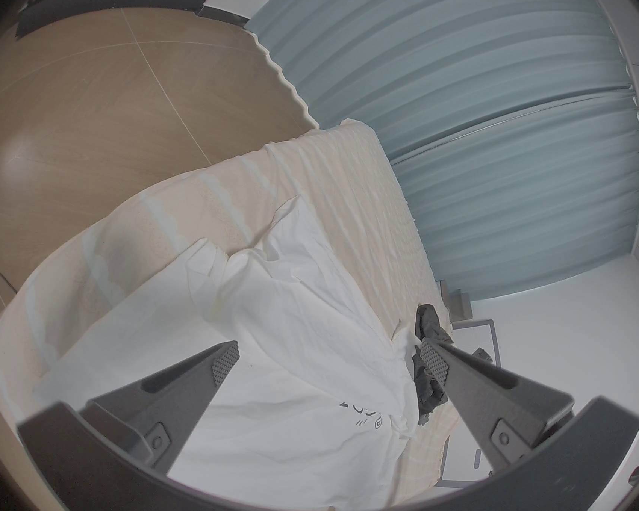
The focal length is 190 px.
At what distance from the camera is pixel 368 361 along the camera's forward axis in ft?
1.19

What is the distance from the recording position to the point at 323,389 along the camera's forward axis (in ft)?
0.82

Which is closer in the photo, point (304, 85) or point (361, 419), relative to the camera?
point (361, 419)

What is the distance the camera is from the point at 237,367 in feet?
0.56

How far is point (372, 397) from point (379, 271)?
31.1 cm

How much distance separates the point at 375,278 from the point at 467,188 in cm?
127.3

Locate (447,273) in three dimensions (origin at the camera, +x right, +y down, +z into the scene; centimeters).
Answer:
(128.9, 19.4, 172.2)

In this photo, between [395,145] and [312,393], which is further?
[395,145]

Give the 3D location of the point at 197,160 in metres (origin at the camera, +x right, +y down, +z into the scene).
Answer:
(-0.450, -0.344, 0.599)

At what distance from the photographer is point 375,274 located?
49.5 cm

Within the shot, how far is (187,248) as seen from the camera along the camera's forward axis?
0.17 meters

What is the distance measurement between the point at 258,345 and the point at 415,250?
100.9 cm

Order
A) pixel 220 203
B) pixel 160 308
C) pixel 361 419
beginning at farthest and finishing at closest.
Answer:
1. pixel 361 419
2. pixel 220 203
3. pixel 160 308

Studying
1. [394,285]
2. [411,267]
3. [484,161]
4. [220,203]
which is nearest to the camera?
[220,203]

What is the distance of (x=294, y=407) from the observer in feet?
0.67

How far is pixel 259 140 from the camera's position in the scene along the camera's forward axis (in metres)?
0.87

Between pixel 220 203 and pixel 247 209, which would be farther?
pixel 247 209

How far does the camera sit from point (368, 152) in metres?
0.75

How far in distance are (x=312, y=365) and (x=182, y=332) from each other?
0.17m

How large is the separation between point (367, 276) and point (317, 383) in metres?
0.27

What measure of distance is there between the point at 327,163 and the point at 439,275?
1.86 metres

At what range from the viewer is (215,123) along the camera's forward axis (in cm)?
67.6

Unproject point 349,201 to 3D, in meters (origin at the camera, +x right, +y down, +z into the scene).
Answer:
(0.074, -0.136, 0.475)
